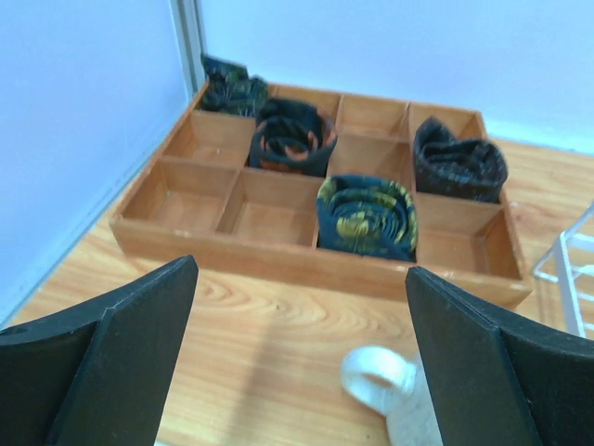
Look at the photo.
Prompt: narrower than 3.9 centimetres, the blue-and-gold cloth located at (351, 199)? Answer yes or no.
Response: No.

Prompt: Range to the brown wooden compartment tray? Don't use digits.
Response: Thirty-eight centimetres.

Prompt: Distance of the blue-and-gold cloth located at (351, 199) relative to the white mug located at (403, 401)? Don't use digits.
Response: Eighteen centimetres.

Prompt: What's the depth of the blue-and-gold cloth located at (351, 199) in this frame? Don't use digits.
Response: Thirty-three centimetres.

